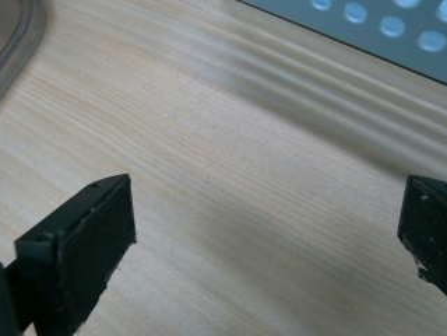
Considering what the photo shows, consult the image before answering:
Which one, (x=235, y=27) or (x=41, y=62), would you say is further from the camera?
(x=41, y=62)

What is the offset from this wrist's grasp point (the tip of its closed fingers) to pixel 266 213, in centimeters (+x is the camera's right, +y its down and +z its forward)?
(0.3, 1.3, 1.5)

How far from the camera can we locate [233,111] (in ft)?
0.463

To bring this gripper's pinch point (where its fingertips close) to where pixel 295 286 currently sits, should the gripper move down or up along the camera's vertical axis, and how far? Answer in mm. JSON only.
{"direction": "down", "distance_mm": 40}

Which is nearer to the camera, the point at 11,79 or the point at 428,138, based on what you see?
the point at 428,138

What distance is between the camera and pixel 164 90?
5.97 inches

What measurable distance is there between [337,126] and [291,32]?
0.173ft

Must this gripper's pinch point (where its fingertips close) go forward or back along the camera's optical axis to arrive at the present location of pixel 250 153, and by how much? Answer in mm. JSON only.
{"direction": "forward", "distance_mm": 23}

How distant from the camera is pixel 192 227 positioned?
132mm

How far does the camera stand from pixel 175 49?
6.15 inches

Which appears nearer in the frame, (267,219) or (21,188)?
(267,219)

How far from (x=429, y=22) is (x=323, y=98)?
0.047 meters

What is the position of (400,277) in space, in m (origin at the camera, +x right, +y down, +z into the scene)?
(0.067, 0.041, 0.110)

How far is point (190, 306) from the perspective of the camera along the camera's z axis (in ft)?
0.406

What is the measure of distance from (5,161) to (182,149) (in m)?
0.095

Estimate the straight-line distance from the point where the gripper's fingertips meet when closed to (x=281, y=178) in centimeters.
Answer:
2.0

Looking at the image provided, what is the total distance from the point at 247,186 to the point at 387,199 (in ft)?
0.186

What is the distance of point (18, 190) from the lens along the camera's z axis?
0.154 meters

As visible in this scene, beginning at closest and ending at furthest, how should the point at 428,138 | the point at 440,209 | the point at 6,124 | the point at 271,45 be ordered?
1. the point at 440,209
2. the point at 428,138
3. the point at 271,45
4. the point at 6,124

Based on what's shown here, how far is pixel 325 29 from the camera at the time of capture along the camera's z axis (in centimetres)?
13.4

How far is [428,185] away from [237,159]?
0.076m

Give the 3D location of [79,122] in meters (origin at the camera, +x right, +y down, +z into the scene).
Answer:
(-0.073, -0.023, 0.157)

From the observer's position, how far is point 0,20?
187 millimetres

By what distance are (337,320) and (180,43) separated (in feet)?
0.471

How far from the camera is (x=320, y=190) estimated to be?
124 mm

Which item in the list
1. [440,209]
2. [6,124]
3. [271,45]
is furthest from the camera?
[6,124]

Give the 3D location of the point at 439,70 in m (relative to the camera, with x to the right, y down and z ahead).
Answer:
(0.087, -0.039, 0.116)
